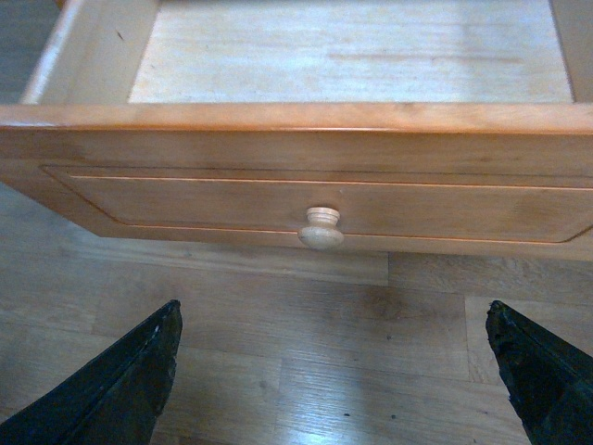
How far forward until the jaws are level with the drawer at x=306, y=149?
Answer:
7.1cm in the pointing direction.
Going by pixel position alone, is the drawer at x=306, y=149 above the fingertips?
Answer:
Yes.
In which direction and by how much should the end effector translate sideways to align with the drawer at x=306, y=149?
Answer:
From here, 0.4cm left.
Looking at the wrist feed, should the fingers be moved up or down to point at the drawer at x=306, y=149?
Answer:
Up, in the camera frame.
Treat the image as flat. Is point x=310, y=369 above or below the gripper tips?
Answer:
Point x=310, y=369 appears below the gripper tips in the image.
